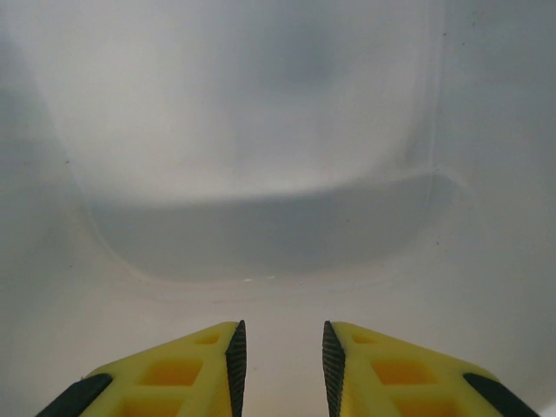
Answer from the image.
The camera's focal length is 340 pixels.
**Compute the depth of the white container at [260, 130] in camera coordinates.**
11.4 centimetres

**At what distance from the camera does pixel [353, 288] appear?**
14.2 centimetres

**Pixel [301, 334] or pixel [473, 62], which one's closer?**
pixel [473, 62]

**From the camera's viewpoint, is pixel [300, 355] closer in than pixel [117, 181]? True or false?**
false

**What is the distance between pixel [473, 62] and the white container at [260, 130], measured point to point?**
6.7 centimetres

